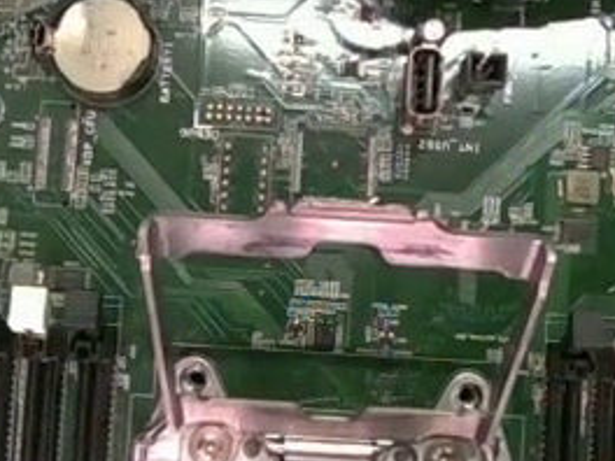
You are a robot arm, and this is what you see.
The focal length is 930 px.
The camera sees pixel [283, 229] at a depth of 0.19 meters.
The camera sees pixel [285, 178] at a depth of 0.19 meters.
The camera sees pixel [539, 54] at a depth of 0.19 meters.
